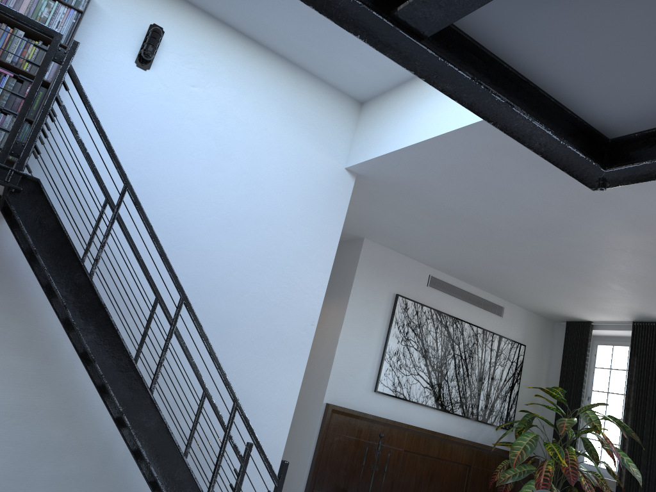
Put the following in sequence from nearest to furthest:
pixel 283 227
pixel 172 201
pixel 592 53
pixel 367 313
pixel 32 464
pixel 592 53
pixel 32 464
pixel 172 201
pixel 283 227
pixel 367 313

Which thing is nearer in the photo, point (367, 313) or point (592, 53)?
point (592, 53)

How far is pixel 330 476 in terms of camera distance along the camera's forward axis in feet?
21.8

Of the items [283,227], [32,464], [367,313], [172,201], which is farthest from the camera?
[367,313]

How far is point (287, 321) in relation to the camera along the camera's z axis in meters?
4.81

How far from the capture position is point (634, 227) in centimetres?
489

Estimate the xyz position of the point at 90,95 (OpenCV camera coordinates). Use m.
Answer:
(-1.74, -0.94, 4.16)

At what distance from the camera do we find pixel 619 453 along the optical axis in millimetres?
6919

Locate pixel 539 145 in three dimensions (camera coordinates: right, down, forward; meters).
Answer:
(0.44, -0.16, 1.19)

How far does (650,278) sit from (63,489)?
576 cm

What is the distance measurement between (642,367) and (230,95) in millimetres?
6414

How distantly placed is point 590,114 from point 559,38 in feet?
0.84

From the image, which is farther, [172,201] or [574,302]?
[574,302]

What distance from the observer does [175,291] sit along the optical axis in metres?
4.34

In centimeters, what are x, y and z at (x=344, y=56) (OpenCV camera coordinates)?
(14, -141, 482)

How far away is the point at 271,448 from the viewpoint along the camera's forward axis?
461 cm

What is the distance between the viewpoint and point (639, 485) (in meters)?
6.95

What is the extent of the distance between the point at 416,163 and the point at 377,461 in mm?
3747

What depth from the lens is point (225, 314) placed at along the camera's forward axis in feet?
14.8

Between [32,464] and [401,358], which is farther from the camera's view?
[401,358]

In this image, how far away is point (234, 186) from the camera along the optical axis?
4.69 metres

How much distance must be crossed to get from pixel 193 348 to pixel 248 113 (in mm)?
1995

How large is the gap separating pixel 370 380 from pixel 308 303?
2632mm
